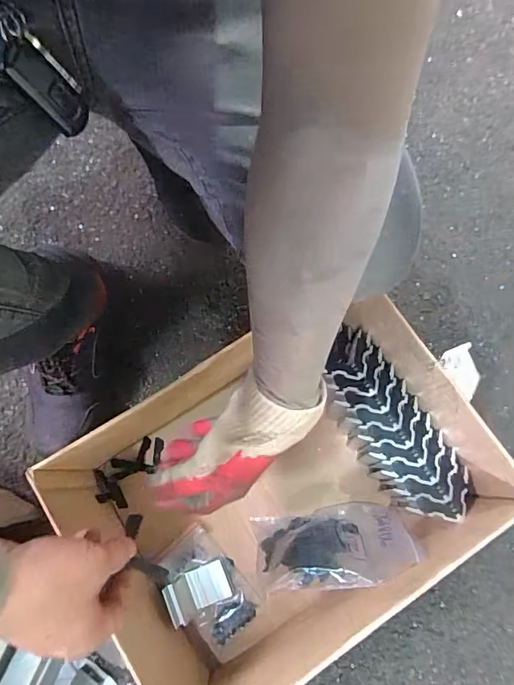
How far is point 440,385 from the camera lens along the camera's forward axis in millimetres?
481

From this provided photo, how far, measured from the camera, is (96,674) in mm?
549

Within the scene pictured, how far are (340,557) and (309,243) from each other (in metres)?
0.38

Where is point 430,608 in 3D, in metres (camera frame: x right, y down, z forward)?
(0.220, 0.338, 0.584)

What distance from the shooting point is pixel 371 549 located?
51.9cm

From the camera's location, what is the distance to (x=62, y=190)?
757mm

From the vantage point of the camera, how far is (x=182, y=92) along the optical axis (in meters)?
0.37

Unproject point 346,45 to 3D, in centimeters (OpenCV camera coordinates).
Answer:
(4.5, -14.8, 24.1)

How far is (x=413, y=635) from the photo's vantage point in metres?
0.58

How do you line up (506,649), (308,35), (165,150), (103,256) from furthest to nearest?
1. (103,256)
2. (506,649)
3. (165,150)
4. (308,35)

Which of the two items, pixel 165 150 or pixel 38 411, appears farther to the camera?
pixel 38 411

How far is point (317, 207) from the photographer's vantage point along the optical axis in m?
0.28

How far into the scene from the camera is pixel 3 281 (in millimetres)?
368

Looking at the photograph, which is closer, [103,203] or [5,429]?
[5,429]

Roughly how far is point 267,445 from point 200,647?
36.2cm

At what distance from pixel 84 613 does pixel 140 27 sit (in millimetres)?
420

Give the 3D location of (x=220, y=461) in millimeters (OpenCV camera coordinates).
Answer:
(-30, 96, 370)

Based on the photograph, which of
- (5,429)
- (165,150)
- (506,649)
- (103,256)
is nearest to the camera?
(165,150)

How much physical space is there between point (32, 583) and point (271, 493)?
385 millimetres

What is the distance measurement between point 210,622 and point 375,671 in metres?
0.21

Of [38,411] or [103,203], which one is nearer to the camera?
[38,411]

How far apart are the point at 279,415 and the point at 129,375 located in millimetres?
367

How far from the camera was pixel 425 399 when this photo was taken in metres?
0.53
